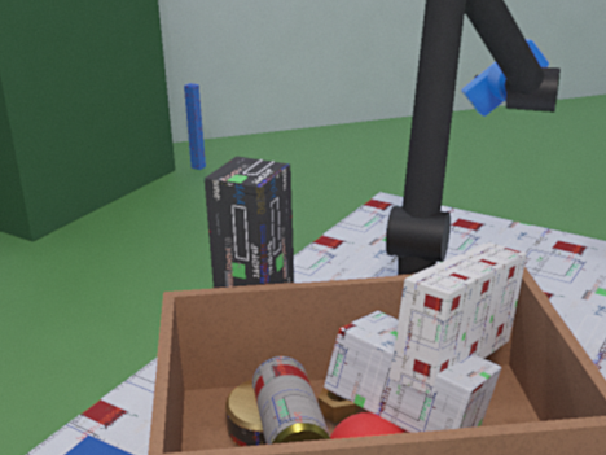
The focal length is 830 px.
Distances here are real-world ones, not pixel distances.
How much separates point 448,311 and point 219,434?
0.287 meters

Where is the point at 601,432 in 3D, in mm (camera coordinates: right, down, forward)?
(234, 160, 650)

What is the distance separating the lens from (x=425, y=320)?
68.6 cm

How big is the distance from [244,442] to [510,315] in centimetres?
28.6

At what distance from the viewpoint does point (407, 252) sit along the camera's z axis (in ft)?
3.070

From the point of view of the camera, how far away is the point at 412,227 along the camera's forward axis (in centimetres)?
92.6

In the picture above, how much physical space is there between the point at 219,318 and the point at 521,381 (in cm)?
32.7

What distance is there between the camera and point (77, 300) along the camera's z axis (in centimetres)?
259.8

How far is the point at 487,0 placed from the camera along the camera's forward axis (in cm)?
96.5

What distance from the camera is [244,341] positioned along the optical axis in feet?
2.870

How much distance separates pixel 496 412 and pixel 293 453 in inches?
11.84

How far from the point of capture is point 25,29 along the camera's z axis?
2.756 metres

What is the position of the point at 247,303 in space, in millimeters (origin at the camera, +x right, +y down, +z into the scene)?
(-56, 79, 856)

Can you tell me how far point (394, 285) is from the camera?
864 millimetres

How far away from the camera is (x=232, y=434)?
0.808 meters

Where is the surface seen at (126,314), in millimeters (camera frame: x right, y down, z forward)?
(-534, 263, 2514)
